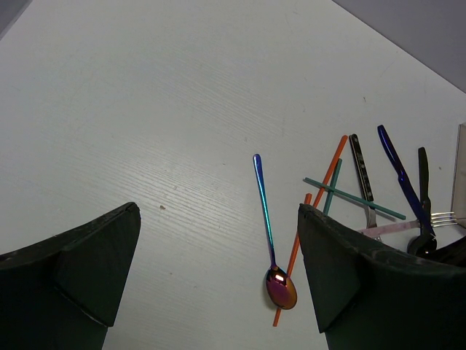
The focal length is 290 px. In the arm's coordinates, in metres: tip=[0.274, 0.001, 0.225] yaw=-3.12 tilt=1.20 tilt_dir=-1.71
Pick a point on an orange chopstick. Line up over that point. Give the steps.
Orange chopstick: at (344, 140)
Spot straight below the gripper: (157, 237)
Gap right in the picture ≈ 0.288 m
Gap up in the picture ≈ 0.166 m
Picture right, in the arm's axes = (cos(yaw), sin(yaw)) = (cos(-3.12), sin(-3.12)) = (-1.000, -0.022)
Picture up, in the arm's axes = (-sin(yaw), cos(yaw)) = (0.022, -1.000)
Move = gap right × picture right + gap up × picture up = 0.288 × (-1.000, -0.022) + 0.166 × (0.022, -1.000) = (-0.284, -0.172) m
Goal = tip + move = (0.274, 0.001) + (-0.284, -0.172) = (-0.010, -0.171) m
Distance to move = √((-0.284)² + (-0.172)²) = 0.332 m
Lined up before the move (within 0.02 m)? 0.332 ≥ 0.02, so no
